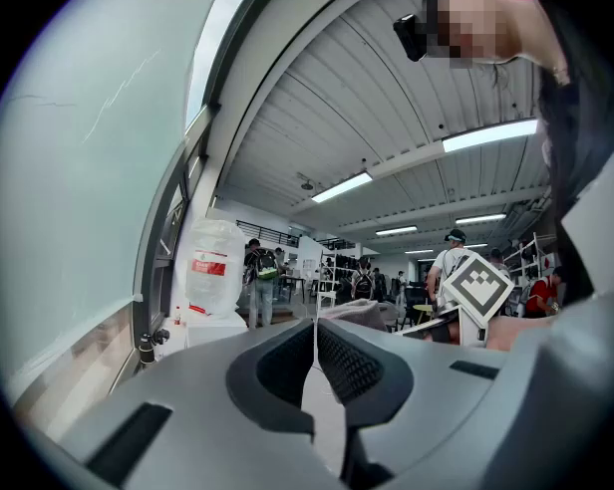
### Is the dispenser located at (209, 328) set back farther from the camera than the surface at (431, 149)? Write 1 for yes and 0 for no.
0

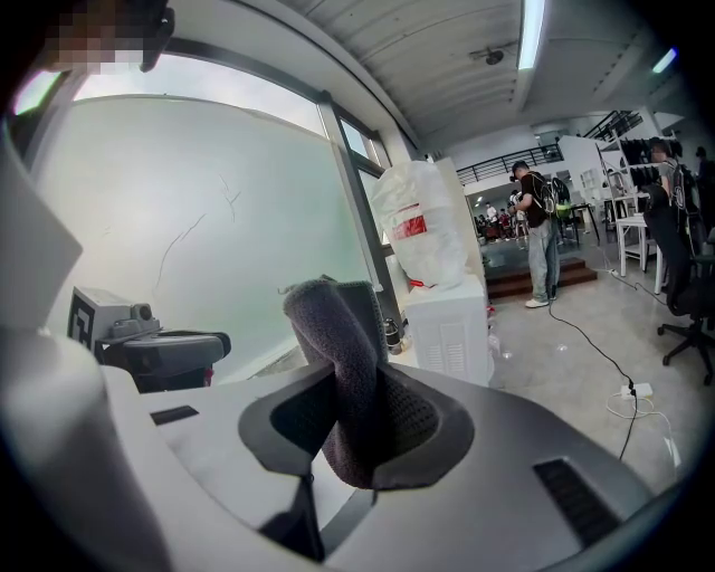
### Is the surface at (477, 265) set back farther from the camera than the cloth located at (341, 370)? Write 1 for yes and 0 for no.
1

